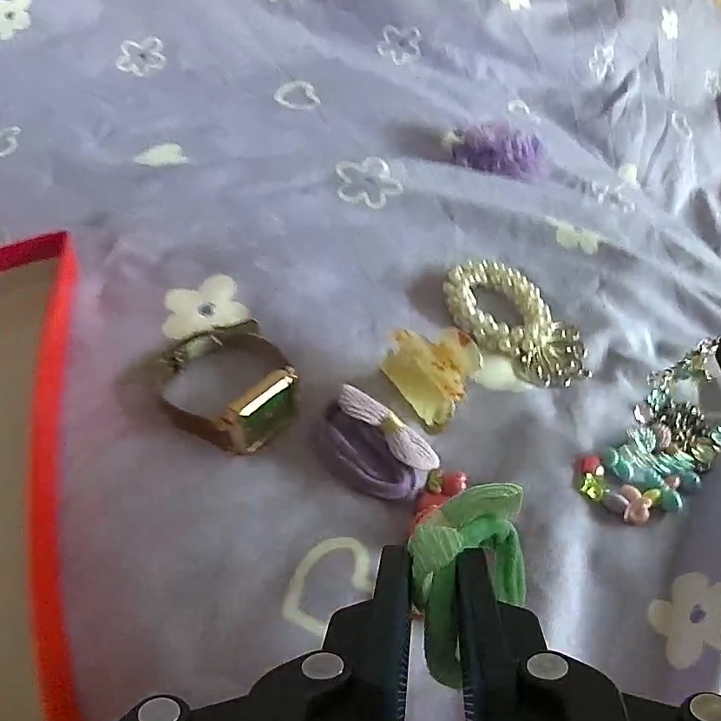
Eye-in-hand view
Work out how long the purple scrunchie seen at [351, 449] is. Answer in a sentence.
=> Based on the photo, the length of the purple scrunchie seen at [351, 449] is estimated at 47 millimeters.
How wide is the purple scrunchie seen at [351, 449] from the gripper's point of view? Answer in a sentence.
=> From the image, the width of the purple scrunchie seen at [351, 449] is estimated at 24 millimeters.
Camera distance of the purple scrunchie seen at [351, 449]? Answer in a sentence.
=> Seen from the camera, the purple scrunchie seen at [351, 449] lies at a depth of 202 millimeters.
